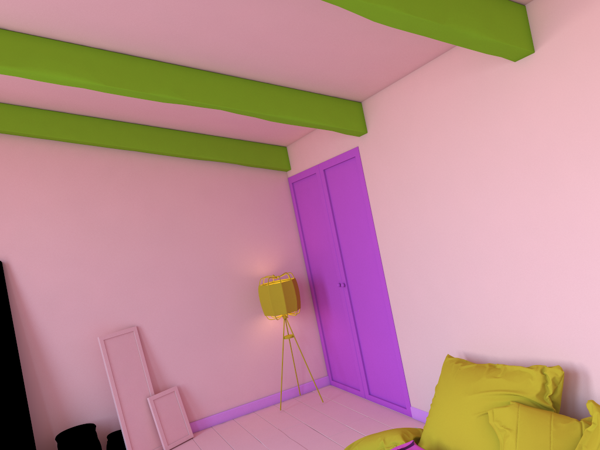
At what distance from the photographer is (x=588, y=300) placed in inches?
117

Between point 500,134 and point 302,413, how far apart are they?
3616 mm

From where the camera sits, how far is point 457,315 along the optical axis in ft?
13.2

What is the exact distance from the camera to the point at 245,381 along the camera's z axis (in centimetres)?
592

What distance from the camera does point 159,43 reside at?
365cm

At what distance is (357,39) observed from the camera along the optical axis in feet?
11.4

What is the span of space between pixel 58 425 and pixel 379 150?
408 centimetres

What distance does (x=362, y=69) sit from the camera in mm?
3954

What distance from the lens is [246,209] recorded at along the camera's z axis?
6.10 metres

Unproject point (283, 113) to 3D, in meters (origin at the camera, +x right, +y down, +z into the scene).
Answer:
(-0.14, -0.97, 4.32)

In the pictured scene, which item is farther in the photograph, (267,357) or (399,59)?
(267,357)

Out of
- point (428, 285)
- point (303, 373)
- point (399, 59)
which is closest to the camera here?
point (399, 59)

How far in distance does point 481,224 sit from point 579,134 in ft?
3.10

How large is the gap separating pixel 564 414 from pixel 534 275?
0.90 meters

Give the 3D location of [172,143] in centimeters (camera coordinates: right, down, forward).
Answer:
(-139, -96, 567)

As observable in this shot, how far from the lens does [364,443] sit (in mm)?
3889

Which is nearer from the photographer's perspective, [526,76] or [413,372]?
[526,76]

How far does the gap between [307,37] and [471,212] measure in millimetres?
1664

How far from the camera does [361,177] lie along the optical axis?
16.0 feet

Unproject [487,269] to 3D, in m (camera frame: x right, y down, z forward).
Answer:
(1.31, 0.27, 3.64)

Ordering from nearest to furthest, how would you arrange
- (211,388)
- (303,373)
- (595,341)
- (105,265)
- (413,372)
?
(595,341) < (413,372) < (105,265) < (211,388) < (303,373)

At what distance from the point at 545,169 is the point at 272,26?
1.91m

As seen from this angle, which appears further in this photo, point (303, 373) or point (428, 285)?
point (303, 373)
